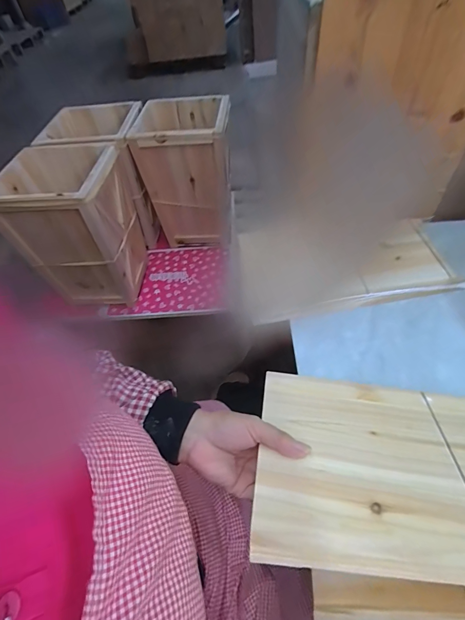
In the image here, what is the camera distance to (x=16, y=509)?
0.543ft

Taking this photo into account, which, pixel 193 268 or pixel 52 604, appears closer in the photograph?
pixel 52 604

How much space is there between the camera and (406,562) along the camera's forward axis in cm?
25.8

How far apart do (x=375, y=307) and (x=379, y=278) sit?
6.8cm

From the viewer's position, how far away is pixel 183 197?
939 millimetres

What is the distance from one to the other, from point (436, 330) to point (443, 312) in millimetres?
40

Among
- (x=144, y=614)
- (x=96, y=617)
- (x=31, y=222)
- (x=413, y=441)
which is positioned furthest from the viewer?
(x=31, y=222)

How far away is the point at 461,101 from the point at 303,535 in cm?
63.6

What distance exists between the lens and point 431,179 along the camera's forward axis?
0.606 meters

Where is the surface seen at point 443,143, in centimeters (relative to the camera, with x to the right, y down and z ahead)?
(36.9, -29.2, 55.1)

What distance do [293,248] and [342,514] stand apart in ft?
2.702

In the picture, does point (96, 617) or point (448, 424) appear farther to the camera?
point (448, 424)

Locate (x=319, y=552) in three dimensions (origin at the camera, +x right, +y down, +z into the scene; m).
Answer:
(0.073, 0.204, 0.265)

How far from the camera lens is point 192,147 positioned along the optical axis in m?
0.790

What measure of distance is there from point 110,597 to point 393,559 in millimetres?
223

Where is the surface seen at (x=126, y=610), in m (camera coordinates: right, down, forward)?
(-0.060, 0.169, 0.177)

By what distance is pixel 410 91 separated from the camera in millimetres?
494

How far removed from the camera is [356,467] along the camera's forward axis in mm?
322

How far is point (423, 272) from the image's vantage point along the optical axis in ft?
1.830

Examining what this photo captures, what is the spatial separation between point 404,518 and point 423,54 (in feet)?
1.938

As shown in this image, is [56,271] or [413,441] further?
[56,271]

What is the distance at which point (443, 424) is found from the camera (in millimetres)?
364

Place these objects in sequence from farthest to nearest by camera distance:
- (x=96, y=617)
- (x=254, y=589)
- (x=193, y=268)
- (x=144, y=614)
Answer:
1. (x=193, y=268)
2. (x=254, y=589)
3. (x=144, y=614)
4. (x=96, y=617)
